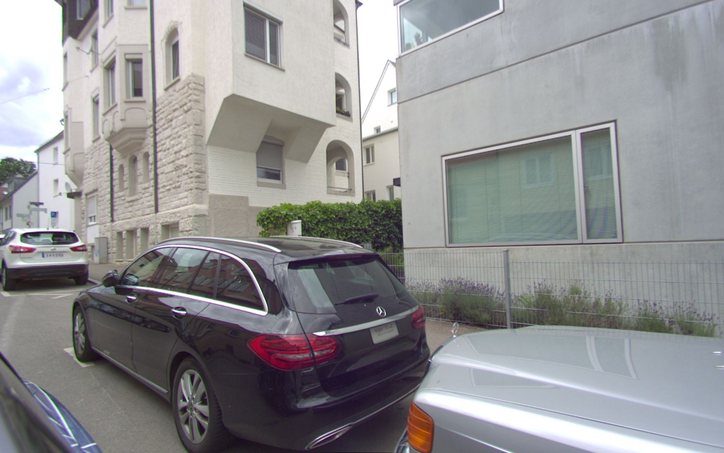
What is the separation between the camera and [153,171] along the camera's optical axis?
1289 cm

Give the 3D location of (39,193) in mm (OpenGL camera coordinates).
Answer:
(-29974, 2866, -35561)

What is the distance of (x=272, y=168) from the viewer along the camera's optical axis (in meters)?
13.3

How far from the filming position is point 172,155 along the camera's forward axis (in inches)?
471

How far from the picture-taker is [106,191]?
16624mm

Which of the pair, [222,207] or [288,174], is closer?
[222,207]

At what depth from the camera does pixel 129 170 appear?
14.9 metres

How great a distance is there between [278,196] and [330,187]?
2895 millimetres

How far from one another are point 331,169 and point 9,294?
1224 cm

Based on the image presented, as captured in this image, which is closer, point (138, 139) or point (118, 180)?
point (138, 139)

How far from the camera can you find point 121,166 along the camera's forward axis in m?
15.5

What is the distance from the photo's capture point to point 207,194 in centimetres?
1127

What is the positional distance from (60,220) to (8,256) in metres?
28.6

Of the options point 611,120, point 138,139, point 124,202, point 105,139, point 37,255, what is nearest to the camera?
point 611,120

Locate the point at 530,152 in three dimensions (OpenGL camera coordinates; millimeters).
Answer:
(2806, 1140, -6056)

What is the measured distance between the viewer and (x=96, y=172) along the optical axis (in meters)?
17.6

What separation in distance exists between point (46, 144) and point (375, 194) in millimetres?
32595

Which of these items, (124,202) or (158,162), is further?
(124,202)

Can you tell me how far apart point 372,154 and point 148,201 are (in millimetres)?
15773

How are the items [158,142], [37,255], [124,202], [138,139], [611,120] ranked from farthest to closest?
[124,202] → [138,139] → [158,142] → [37,255] → [611,120]

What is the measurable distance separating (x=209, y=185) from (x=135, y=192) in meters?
5.45

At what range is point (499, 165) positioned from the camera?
18961mm

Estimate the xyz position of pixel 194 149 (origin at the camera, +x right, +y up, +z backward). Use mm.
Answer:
(-4776, 2175, -11123)
